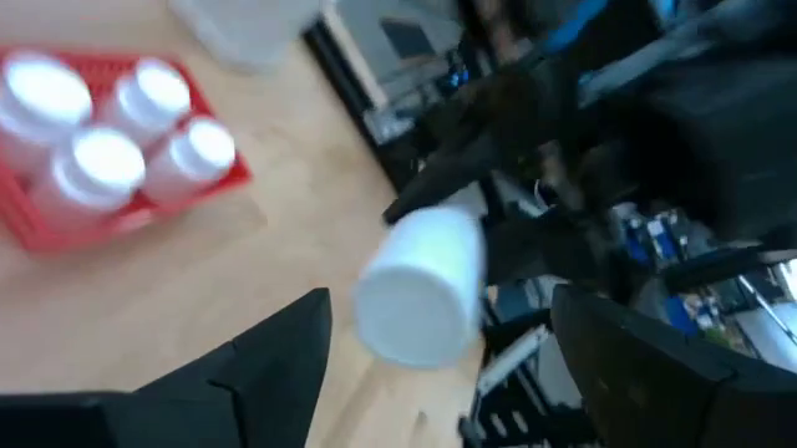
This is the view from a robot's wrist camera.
What translation, in inches, carries the fingertip point onto the pill bottles? Express it along the camera axes: x right, y down, z forward.
-6.9, -2.8, 4.9
